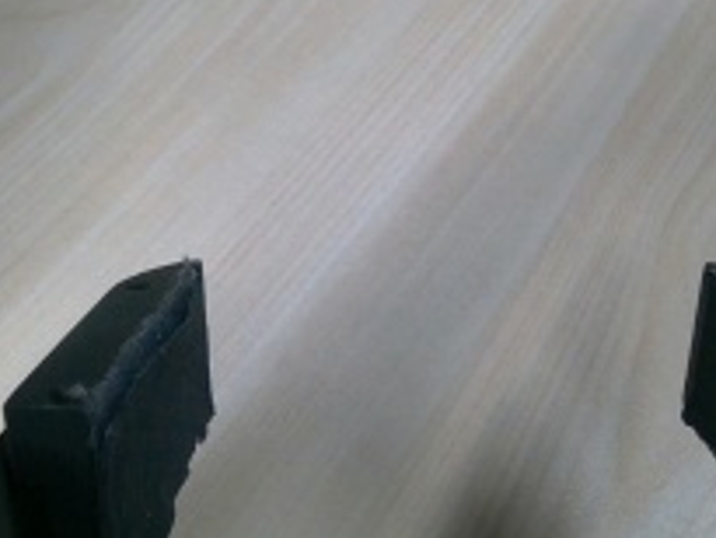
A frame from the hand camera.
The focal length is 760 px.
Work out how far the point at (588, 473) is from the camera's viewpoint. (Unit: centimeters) 13.2 centimeters
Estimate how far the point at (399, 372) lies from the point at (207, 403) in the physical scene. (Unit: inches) 2.1 inches
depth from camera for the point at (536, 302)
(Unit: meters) 0.150 meters
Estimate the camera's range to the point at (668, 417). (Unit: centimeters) 13.7 centimeters
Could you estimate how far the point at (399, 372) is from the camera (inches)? 5.6 inches
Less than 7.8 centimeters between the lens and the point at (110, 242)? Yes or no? no
